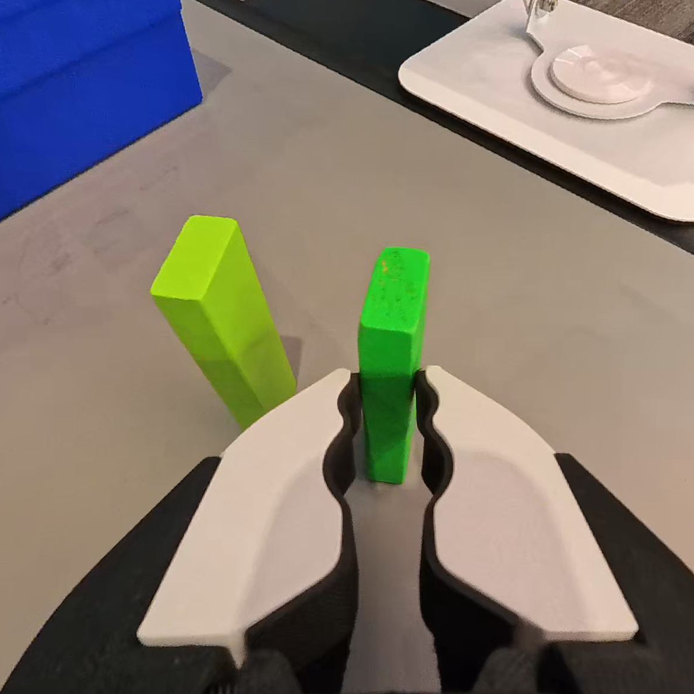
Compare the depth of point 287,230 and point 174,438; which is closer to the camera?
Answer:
point 174,438
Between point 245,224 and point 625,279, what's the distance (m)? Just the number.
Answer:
0.200
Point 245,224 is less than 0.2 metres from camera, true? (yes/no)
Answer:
No.
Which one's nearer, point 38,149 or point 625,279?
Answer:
point 625,279
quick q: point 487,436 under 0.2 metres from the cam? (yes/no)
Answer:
Yes.
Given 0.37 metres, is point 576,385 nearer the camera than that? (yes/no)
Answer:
Yes.
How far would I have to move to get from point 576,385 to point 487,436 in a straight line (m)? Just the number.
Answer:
0.124
